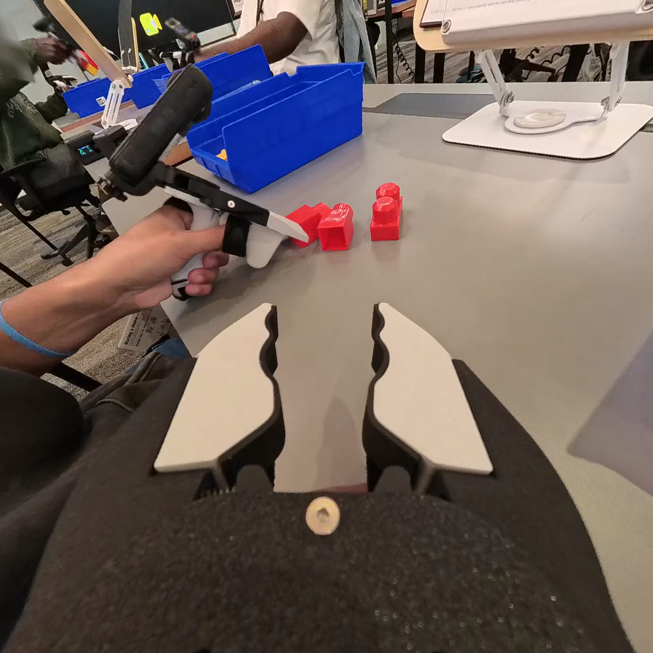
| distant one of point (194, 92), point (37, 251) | point (37, 251) |
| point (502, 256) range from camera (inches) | 10.3 |
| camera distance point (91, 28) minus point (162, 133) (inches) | 89.5 |
